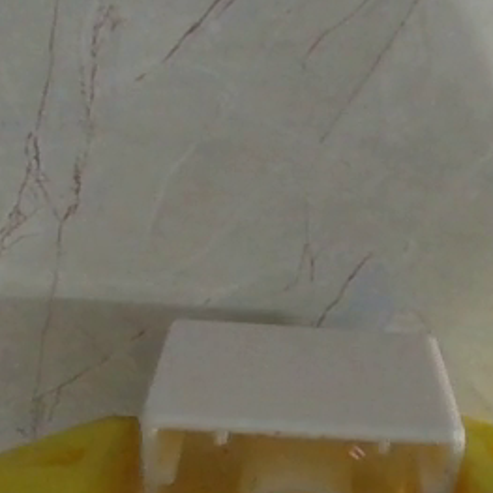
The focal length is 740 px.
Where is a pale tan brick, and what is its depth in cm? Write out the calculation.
Position in the image: (298, 467)
Opposite edges: (145, 473), (456, 473)
Size in the image = 456 - 145 = 311 px
True size ≈ 3.1 cm
Depth = focal length * true size / size in the image = 740 * 3.1 / 311 = 7.4 cm
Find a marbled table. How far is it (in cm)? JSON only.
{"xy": [252, 8], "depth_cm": 8.1}
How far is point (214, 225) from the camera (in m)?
0.09
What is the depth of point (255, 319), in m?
0.09
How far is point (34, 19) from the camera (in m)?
0.08
